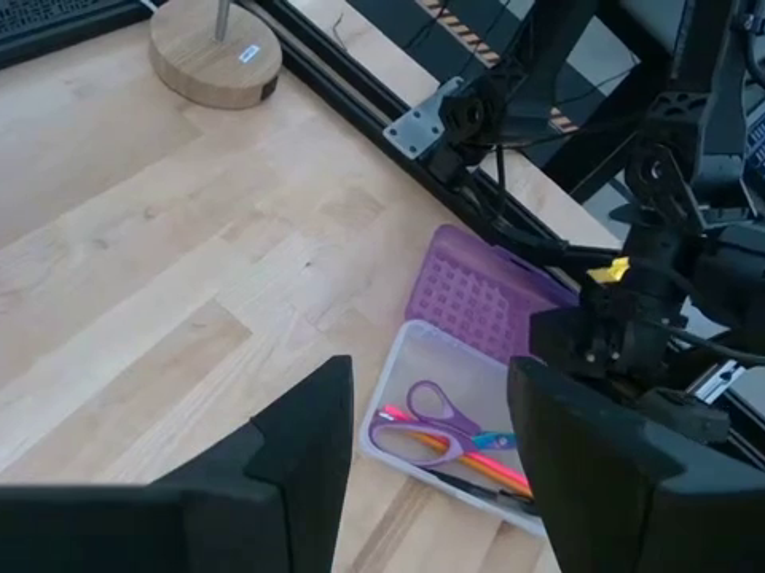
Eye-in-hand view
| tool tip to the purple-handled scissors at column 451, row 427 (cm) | 39 |
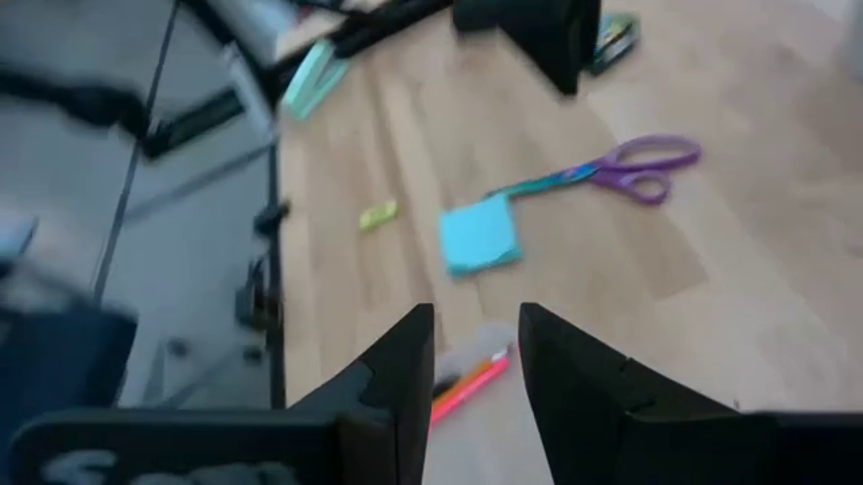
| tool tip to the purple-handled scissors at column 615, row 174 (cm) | 38 |
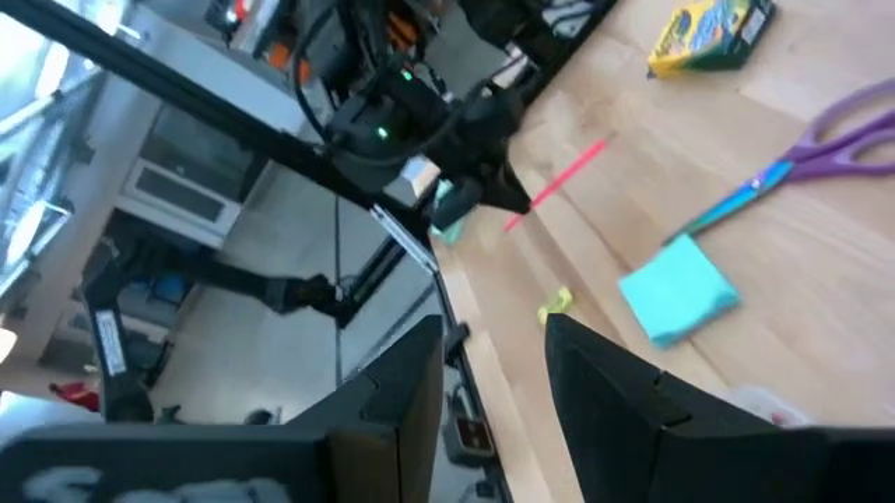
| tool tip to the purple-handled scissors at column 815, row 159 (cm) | 38 |
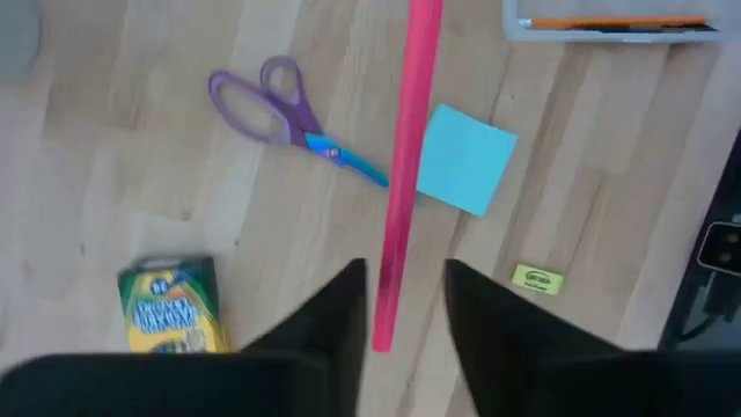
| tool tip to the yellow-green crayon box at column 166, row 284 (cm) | 27 |
